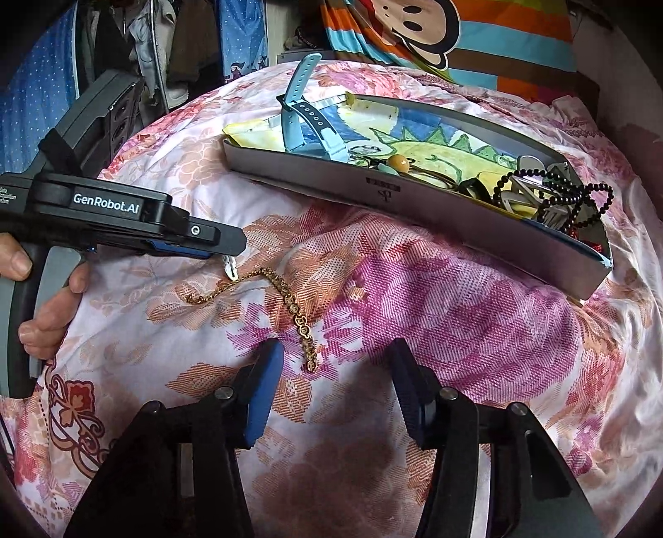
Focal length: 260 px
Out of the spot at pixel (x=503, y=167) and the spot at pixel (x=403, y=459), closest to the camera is the spot at pixel (x=403, y=459).
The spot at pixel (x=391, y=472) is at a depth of 81 mm.
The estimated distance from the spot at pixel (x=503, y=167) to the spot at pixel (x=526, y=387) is 246 mm.
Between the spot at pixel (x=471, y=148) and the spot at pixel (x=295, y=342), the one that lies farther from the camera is the spot at pixel (x=471, y=148).
